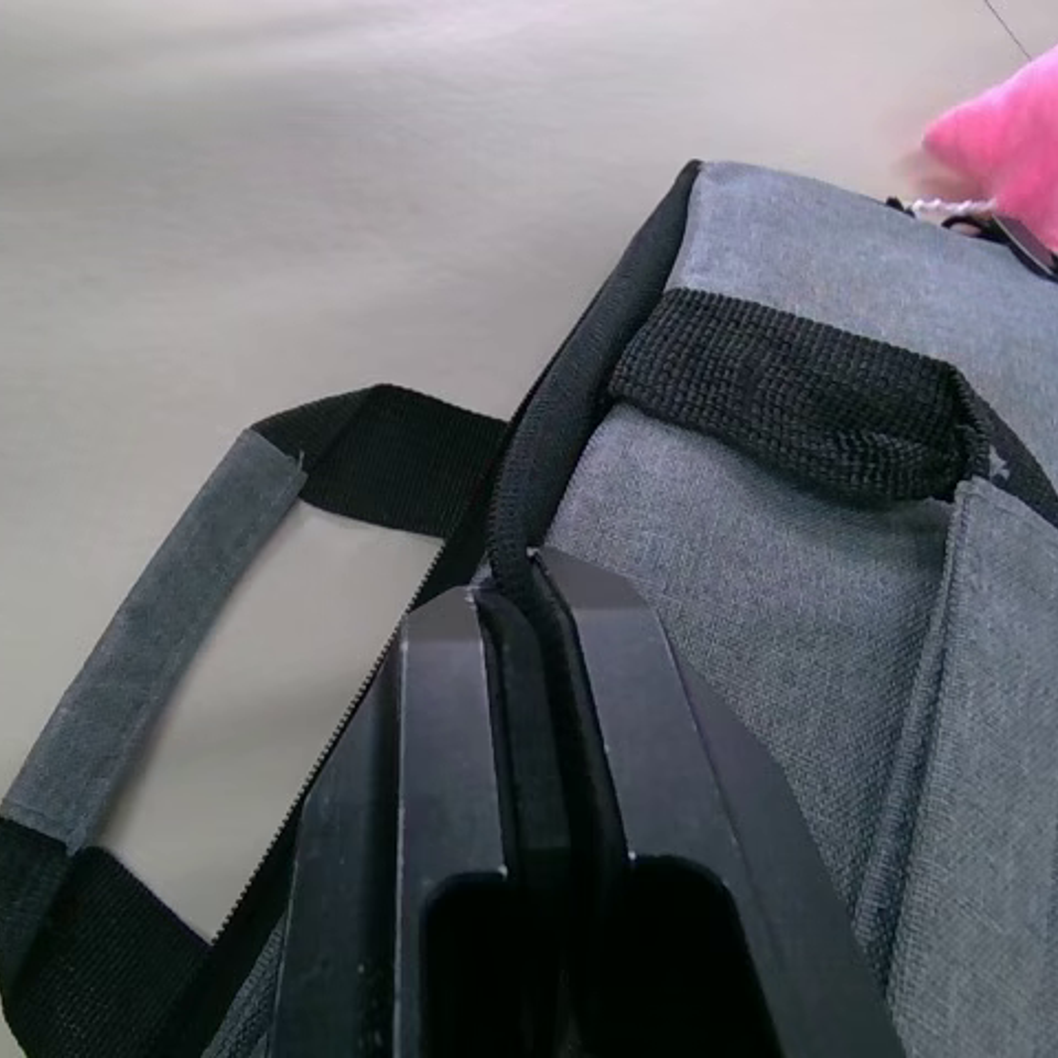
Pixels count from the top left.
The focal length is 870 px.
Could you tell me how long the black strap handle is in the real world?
about 2.1 inches

